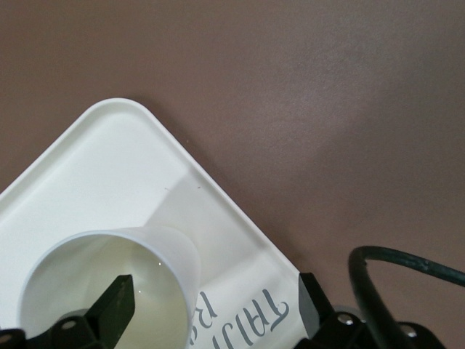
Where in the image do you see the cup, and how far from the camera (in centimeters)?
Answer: [109, 270], 18.5 cm
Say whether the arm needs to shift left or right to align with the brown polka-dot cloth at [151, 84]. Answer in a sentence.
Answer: I can't answer that: there isn't a brown polka-dot cloth in the photo.
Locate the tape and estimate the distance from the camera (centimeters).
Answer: No tape in view, so I can't say.
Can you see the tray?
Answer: Yes.
